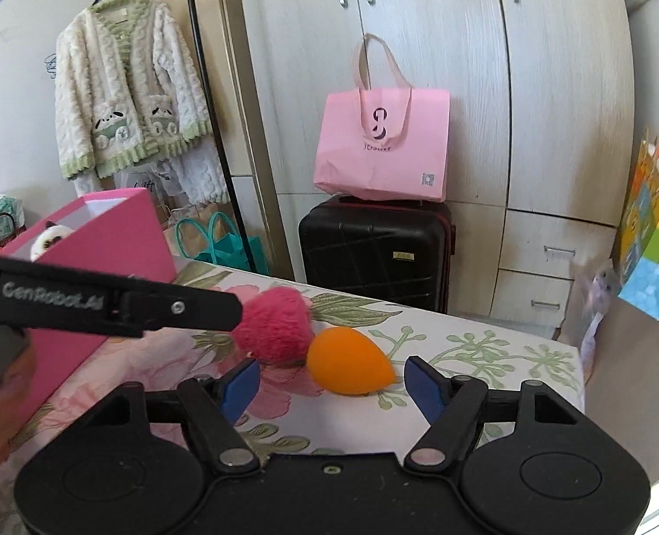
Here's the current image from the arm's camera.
Depth-wise, which is further back, the floral tabletop at (479, 352) or the pink tote bag at (383, 143)?
The more distant is the pink tote bag.

which is nearer, the pink box at (109, 243) or the orange egg-shaped sponge at (348, 361)
The orange egg-shaped sponge, I think.

Would you say the black suitcase at (378, 252) or the fuzzy pink heart puff at (278, 326) is farther from the camera?
The black suitcase is further away.

Which sits in front relative to the camera, pixel (501, 344) or the cream cardigan at (126, 91)?
Closer: pixel (501, 344)

Please compute the straight-line distance between the cream cardigan at (126, 91) and pixel (88, 313). (Unit: cm) No need to be exact.
Best guess: 108 centimetres.

